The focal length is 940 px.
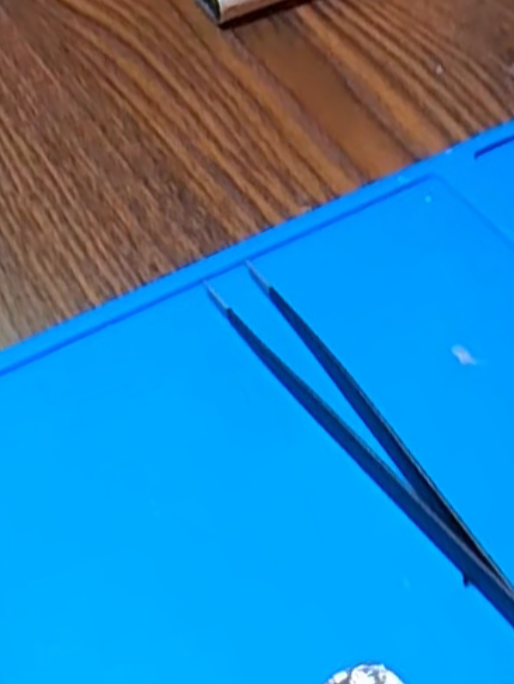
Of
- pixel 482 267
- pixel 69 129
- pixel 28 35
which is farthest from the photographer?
pixel 28 35

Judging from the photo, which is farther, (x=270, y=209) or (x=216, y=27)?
(x=216, y=27)

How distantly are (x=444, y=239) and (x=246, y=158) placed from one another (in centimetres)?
6.3

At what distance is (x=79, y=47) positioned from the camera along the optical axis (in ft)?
1.001

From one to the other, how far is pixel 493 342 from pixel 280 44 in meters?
0.132

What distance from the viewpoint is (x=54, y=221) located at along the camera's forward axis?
0.836 feet

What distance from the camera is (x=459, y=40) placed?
30.3 cm

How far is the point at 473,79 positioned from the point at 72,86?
124 millimetres

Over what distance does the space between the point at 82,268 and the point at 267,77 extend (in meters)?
0.094

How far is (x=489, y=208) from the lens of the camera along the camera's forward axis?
9.96 inches

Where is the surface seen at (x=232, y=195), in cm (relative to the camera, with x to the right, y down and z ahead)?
(-0.7, -4.1, 26.1)

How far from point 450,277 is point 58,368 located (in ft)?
0.328

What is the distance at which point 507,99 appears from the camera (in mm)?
284

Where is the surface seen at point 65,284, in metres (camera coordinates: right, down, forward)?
(-0.050, -0.015, 0.242)

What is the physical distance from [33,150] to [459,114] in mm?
127

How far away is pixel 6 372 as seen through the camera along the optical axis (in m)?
0.222

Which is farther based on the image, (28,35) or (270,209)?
(28,35)

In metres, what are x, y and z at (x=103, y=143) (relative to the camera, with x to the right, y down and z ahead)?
(-0.045, -0.058, 0.272)

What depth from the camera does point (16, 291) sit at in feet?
0.789

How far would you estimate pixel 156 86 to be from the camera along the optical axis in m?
0.294

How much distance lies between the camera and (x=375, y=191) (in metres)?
0.256

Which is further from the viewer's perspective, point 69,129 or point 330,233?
point 69,129

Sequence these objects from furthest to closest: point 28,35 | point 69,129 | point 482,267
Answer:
1. point 28,35
2. point 69,129
3. point 482,267
